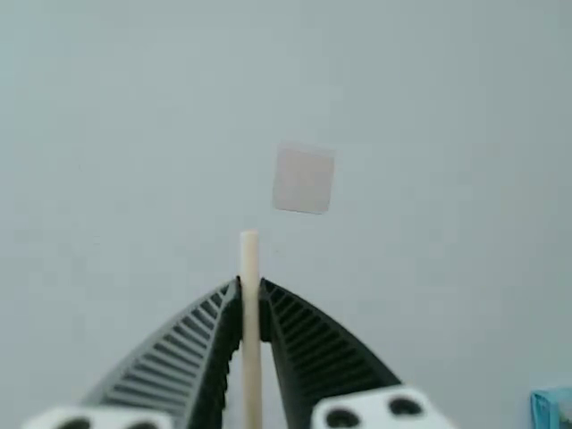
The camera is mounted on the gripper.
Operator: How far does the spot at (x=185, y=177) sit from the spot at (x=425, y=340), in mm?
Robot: 274 millimeters
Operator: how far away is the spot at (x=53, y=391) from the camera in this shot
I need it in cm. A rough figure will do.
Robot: 31 centimeters
